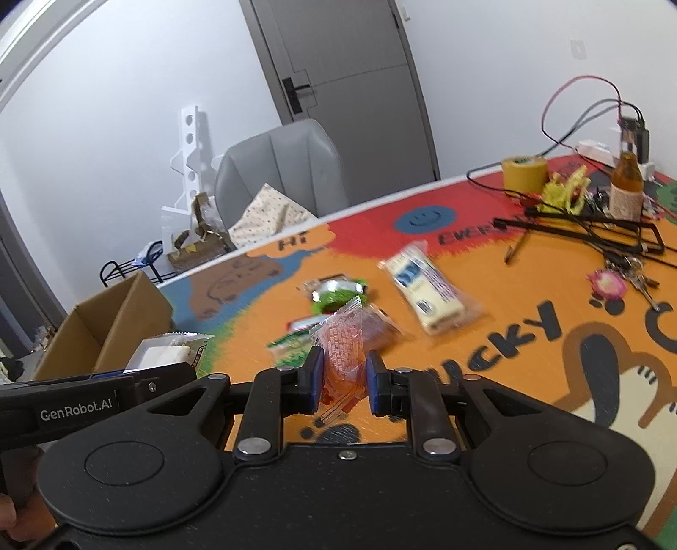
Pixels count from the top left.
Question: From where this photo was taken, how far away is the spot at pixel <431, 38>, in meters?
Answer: Approximately 1.233 m.

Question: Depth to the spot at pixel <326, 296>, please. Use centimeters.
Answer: Approximately 33.1 cm.

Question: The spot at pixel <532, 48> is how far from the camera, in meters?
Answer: Approximately 0.642 m.

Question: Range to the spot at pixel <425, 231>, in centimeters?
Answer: Approximately 43.3 cm.

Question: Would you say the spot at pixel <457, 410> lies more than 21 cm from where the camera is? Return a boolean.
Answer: False

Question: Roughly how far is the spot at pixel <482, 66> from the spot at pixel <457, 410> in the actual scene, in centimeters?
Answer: Approximately 134.1 cm.

